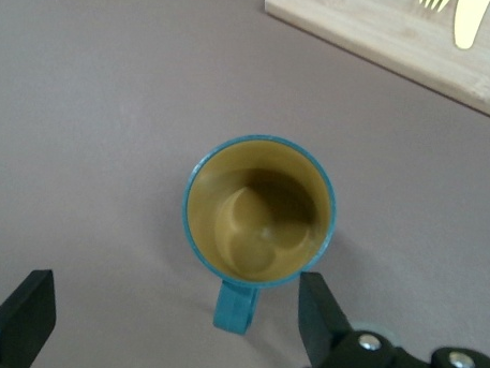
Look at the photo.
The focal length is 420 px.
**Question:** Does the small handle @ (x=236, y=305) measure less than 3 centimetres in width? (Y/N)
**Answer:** Y

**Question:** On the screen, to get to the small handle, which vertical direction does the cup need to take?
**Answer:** down

